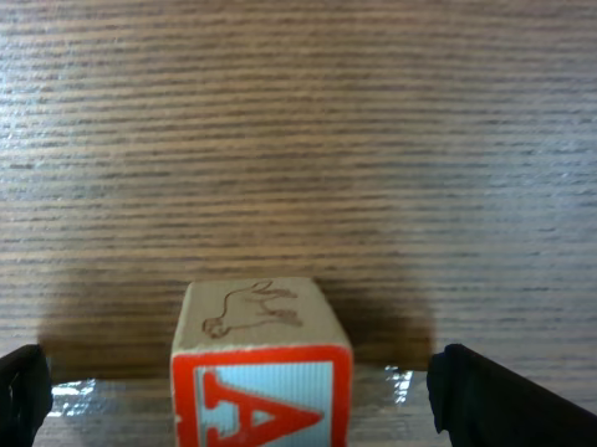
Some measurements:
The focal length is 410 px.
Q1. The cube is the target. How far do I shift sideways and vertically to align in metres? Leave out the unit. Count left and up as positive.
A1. (-0.004, +0.025)

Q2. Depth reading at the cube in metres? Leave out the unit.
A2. 0.066

